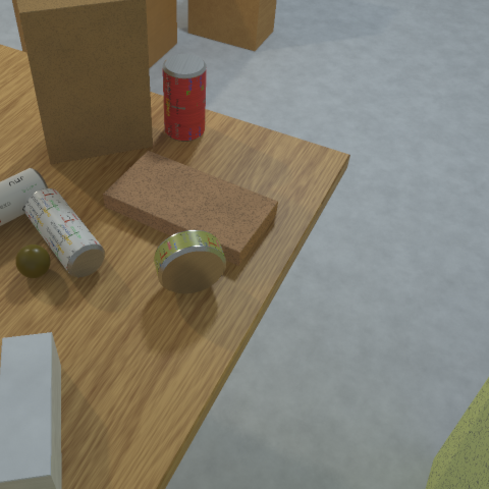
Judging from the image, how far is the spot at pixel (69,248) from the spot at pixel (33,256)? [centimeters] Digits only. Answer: 4.7
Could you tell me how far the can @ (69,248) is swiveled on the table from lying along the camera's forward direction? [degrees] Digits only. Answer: 42
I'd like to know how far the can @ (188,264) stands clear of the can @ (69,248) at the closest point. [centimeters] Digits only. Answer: 7.0
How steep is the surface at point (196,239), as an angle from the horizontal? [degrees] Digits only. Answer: 9
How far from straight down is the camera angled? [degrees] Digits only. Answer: 44
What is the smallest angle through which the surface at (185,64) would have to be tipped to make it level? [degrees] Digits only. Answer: 0
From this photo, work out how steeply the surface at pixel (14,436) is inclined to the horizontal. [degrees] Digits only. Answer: 0
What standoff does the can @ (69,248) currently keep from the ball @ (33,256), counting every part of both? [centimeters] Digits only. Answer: 0.7
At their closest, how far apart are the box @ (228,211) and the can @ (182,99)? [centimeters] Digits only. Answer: 6.8
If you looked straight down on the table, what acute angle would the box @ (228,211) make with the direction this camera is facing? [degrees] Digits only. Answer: 67
